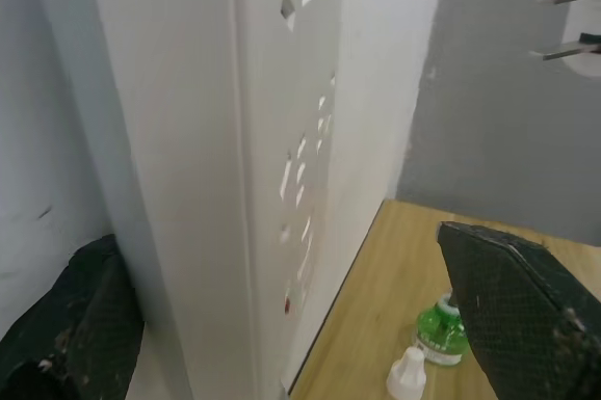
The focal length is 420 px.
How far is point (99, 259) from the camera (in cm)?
7.4
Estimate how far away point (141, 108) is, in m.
0.059
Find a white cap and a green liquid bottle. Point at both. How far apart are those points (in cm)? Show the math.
White cap: at (406, 381), depth ≈ 30.0 cm
Green liquid bottle: at (440, 337), depth ≈ 33.0 cm
Difference in the image plane ≈ 4.4 cm
Depth difference = 33.0 - 30.0 = 3.0 cm
Straight-line distance = √(difference in the image plane² + depth difference²) = √(4.4² + 3.0²) = 5.3 cm
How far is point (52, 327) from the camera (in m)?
0.061
